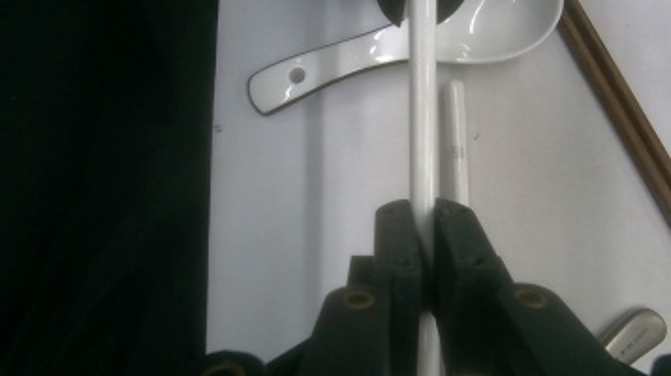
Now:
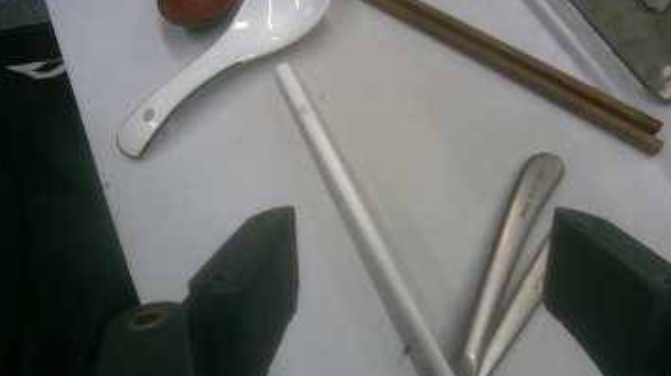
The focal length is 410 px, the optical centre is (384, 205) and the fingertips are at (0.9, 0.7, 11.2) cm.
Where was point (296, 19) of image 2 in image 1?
[497, 37]
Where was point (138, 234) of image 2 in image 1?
[233, 200]
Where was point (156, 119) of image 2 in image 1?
[305, 84]
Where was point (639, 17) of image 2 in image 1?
out of view
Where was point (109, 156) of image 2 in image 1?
[232, 96]
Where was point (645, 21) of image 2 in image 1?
out of view
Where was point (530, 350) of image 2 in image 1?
out of view
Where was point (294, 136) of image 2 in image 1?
[433, 174]
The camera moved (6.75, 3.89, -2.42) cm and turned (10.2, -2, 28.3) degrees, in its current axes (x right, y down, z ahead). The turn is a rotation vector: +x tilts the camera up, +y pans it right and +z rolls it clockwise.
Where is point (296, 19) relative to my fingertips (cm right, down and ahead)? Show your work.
In image 1: (497, 37)
Lens distortion: small
Without the rotation = (497, 37) rotated by (-10.2, 2, -28.3) degrees = (433, 80)
Parallax in x = 433 - 296 = 137 px
Pixels from centre = 433 - 384 = 49 px
Depth = (focal length * move right - pixels from centre * move ahead) / parallax = (410 * 6.75 - 49 * (-2.42)) / 137 = (2767.5 - (-118.58)) / 137 = 2886.08 / 137 = 21.1 cm
Right of the camera = (x - centre x) * depth / focal length = (296 - 384) * 21.1 / 410 = -4.5 cm
Down from the camera = (y - centre y) * depth / focal length = (19 - 205) * 21.1 / 410 = -9.6 cm
From the fingertips = (right, down, depth) - fingertips = (-4.5, -9.6, 21.1) - (0.9, 0.7, 11.2) = (-5.4, -10.3, 9.9) cm
Would closing now pinch that exact spot? no
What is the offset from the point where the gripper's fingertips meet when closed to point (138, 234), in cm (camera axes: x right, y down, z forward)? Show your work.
In image 1: (233, 200)
Lens distortion: small
Without the rotation = (233, 200) rotated by (-10.2, 2, -28.3) degrees = (278, 341)
Parallax in x = 278 - 138 = 140 px
Pixels from centre = 278 - 384 = -106 px
Depth = (focal length * move right - pixels from centre * move ahead) / parallax = (410 * 6.75 - (-106) * (-2.42)) / 140 = (2767.5 - 256.52) / 140 = 2510.98 / 140 = 17.9 cm
Right of the camera ≈ -10.9 cm
Down from the camera ≈ 1.3 cm
From the fingertips = (right, down, depth) - fingertips = (-10.9, 1.3, 17.9) - (0.9, 0.7, 11.2) = (-11.8, 0.6, 6.7) cm
Would closing now pinch that exact spot? no
